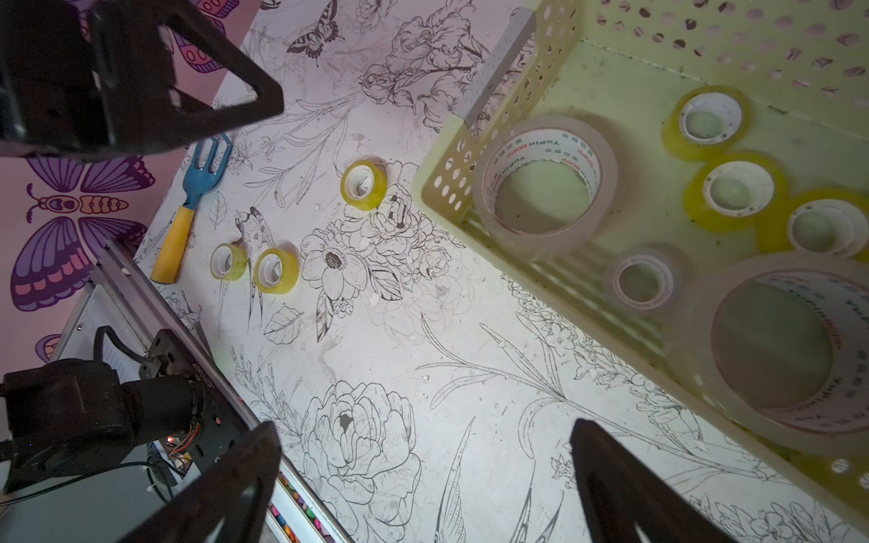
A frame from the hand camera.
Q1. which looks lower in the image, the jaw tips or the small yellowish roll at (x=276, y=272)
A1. the jaw tips

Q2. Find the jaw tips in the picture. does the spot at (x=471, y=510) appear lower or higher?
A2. lower

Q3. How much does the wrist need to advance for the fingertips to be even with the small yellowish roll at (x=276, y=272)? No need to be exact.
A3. about 25 centimeters

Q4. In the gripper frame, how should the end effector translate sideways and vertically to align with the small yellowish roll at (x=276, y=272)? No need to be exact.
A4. 18 centimeters left, then 8 centimeters down

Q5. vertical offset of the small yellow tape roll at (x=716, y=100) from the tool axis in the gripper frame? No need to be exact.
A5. 9 centimeters up

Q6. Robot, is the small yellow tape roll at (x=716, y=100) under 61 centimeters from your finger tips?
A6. yes

